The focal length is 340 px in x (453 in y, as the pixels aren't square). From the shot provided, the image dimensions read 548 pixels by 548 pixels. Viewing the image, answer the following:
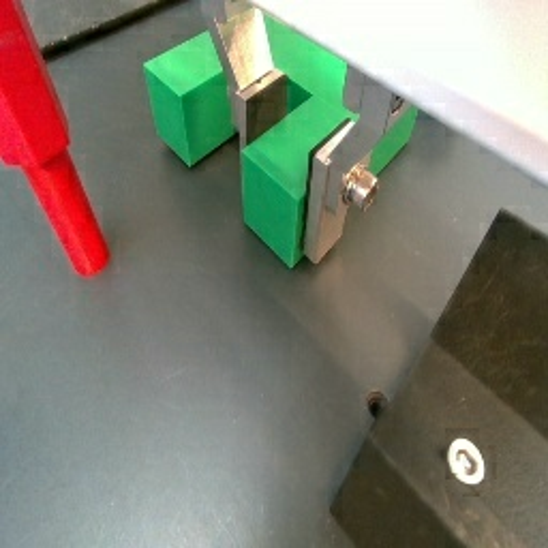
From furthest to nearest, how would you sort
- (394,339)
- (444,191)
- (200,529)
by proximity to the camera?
(444,191) > (394,339) > (200,529)

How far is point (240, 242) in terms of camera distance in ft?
0.495

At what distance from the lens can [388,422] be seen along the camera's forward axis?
6.2cm

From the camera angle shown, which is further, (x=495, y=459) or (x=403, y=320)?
(x=403, y=320)

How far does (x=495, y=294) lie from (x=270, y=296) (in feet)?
0.258

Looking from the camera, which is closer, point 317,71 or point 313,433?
point 313,433

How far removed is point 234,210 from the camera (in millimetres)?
161

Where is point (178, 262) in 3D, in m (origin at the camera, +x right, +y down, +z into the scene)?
(-0.039, -0.005, 0.146)

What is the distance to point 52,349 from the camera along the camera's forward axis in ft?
0.409

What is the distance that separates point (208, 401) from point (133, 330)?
0.124ft

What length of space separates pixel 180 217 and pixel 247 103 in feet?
0.163

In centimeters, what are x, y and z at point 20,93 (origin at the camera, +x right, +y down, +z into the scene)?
(-7.0, -3.9, 9.4)

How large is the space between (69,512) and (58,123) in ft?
0.295

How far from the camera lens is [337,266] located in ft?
0.475

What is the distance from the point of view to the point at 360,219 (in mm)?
159

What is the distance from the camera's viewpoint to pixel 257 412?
114 millimetres

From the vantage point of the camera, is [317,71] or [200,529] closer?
[200,529]

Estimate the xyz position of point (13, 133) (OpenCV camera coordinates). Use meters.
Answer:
(-0.075, -0.032, 0.098)

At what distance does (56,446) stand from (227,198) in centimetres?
10.3

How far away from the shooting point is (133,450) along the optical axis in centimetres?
10.7

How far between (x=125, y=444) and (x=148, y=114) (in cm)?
15.0

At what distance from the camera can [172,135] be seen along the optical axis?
18.1 cm

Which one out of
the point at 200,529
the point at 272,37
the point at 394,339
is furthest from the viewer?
the point at 272,37
